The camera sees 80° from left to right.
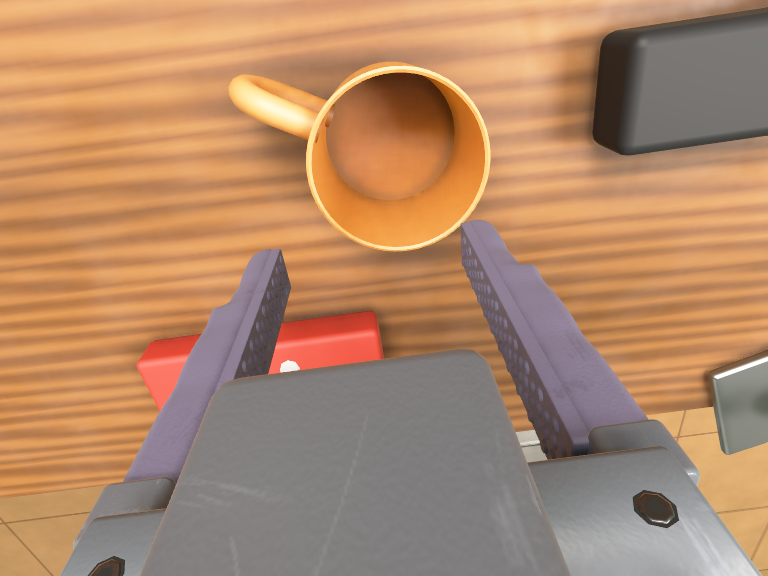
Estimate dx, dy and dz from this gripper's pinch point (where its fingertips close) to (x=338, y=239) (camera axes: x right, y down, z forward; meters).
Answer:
(-0.021, -0.015, 0.083)

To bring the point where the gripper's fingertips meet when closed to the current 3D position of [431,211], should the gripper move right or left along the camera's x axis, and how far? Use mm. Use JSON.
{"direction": "right", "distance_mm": 26}

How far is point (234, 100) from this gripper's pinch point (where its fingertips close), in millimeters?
78

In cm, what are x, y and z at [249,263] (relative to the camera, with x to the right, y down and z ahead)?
(-4.6, -0.8, 15.6)

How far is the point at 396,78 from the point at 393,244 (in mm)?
79

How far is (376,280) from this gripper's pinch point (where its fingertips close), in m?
0.097

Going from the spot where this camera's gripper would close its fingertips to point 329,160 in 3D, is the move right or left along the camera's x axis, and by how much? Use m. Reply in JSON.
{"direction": "left", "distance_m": 0.022}

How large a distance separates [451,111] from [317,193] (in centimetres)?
8.3

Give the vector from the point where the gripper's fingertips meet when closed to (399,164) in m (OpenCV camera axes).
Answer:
(0.012, -0.050, 0.058)

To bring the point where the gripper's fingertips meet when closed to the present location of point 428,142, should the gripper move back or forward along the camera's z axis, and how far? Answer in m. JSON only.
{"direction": "forward", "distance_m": 0.053}

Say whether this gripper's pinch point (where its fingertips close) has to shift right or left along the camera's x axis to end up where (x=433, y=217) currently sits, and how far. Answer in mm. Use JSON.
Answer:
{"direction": "right", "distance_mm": 26}

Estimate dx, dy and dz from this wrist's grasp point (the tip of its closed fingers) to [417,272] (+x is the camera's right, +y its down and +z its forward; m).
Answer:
(0.023, 0.003, 0.096)

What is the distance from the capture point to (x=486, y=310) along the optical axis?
0.445 ft

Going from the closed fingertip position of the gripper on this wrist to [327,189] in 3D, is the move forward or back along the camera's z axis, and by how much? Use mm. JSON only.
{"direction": "forward", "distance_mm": 27}

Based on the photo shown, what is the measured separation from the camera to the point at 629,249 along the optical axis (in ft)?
0.862

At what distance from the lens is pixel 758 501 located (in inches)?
65.53

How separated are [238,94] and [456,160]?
100 millimetres

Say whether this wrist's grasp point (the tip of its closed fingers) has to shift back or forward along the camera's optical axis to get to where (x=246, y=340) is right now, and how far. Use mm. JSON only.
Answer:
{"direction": "back", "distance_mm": 52}

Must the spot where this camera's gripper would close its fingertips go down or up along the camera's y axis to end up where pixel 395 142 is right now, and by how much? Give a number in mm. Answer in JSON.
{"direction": "up", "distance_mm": 59}

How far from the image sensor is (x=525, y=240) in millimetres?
257
